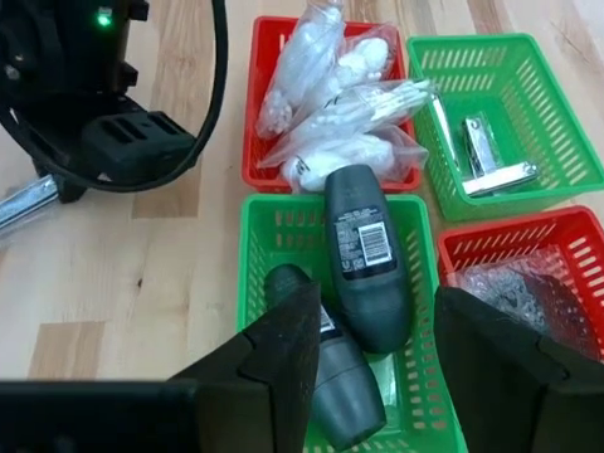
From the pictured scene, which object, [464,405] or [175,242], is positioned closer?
[464,405]

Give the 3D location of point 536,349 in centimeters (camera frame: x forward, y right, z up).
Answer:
(6.5, 4.0, -2.1)

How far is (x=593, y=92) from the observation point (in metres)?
0.378

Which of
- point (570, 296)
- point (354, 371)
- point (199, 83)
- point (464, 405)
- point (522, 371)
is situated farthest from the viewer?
point (199, 83)

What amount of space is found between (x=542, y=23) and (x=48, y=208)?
1.648 ft

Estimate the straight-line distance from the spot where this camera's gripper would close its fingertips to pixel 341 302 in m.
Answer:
0.136

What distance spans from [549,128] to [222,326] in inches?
11.39

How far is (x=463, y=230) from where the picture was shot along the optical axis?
24.4 centimetres

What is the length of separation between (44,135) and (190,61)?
0.563 ft

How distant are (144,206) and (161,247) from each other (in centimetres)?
3.6

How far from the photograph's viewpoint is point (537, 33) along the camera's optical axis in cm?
41.3

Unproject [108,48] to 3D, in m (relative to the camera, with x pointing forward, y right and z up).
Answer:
(0.243, -0.110, 0.102)

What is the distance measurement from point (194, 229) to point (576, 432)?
10.94 inches

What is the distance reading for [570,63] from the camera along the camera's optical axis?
0.395 meters

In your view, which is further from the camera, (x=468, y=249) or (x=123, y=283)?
(x=123, y=283)

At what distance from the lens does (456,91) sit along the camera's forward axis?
0.361m

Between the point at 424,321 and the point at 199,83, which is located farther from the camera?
the point at 199,83

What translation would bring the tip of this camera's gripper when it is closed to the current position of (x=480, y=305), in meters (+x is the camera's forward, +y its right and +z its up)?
(-0.022, 0.019, 0.002)

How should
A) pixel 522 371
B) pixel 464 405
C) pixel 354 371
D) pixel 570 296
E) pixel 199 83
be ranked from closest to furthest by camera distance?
pixel 522 371, pixel 464 405, pixel 354 371, pixel 570 296, pixel 199 83

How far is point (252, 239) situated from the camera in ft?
0.813

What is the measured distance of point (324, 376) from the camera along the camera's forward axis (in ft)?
0.721

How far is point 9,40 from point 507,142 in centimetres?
34.9

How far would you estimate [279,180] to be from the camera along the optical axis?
0.255 metres

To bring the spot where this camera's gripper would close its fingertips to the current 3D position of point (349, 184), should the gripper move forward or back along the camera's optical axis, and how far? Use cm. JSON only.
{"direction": "forward", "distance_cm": 12.4}

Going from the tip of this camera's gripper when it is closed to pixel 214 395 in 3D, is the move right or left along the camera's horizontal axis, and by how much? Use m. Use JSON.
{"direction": "left", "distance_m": 0.029}

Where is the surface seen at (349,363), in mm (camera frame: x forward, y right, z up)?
(224, 27, -76)

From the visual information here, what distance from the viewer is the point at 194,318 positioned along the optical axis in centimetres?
27.3
